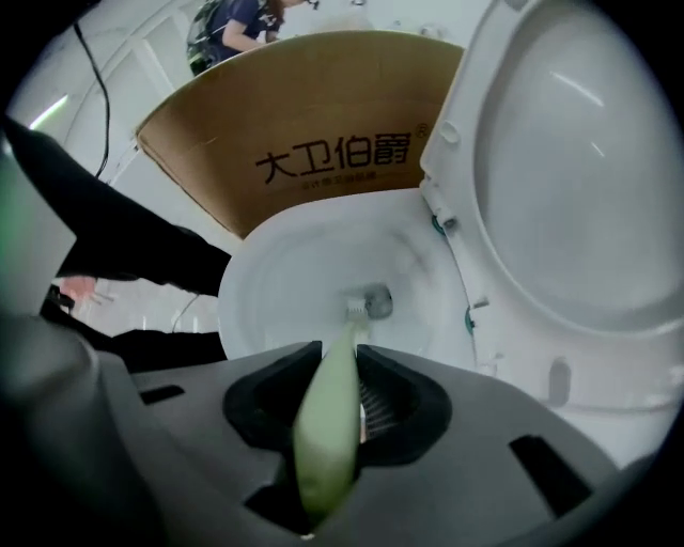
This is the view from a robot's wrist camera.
The camera sees the surface at column 461, row 216 at a depth of 189mm.
The surface at column 266, row 175 is at a depth of 317mm.
Seen from the camera, the surface at column 410, row 196 lies at a depth of 277mm.
The straight-line distance between the surface at column 414, row 223 and the surface at column 437, row 349 is 204mm.
In the comparison between the surface at column 414, row 223 and the surface at column 442, row 222, the closer to the camera is the surface at column 442, row 222.
